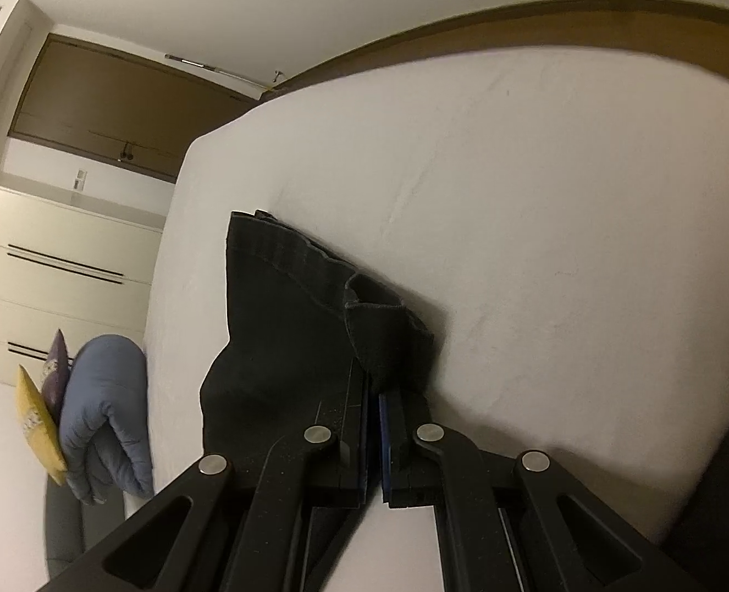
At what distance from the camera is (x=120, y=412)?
90.1 cm

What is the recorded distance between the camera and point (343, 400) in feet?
0.331

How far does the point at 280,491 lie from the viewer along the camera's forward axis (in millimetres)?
60

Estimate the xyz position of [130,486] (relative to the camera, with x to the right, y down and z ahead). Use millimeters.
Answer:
(-928, 765, 921)

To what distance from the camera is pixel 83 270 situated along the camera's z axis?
7.156 ft

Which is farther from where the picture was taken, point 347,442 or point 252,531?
point 347,442

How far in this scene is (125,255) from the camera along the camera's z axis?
7.873 ft

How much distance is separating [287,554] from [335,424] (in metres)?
0.046

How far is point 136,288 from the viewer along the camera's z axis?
8.209ft

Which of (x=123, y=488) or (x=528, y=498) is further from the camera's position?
(x=123, y=488)

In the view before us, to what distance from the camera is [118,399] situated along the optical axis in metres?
0.926

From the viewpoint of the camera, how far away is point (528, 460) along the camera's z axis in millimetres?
66

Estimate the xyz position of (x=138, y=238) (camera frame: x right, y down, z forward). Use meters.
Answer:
(-2.003, -0.489, 2.446)

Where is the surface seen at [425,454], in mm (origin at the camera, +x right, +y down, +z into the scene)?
(15, 40, 76)

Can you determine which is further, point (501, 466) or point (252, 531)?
point (501, 466)

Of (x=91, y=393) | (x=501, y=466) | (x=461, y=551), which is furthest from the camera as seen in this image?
(x=91, y=393)

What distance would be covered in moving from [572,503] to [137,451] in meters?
1.347

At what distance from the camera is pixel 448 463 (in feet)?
0.225

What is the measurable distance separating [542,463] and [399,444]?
3.7 cm

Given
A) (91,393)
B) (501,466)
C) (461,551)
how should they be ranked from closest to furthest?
(461,551) → (501,466) → (91,393)

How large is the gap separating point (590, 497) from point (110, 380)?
1.441 metres

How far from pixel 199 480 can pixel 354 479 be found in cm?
3.6
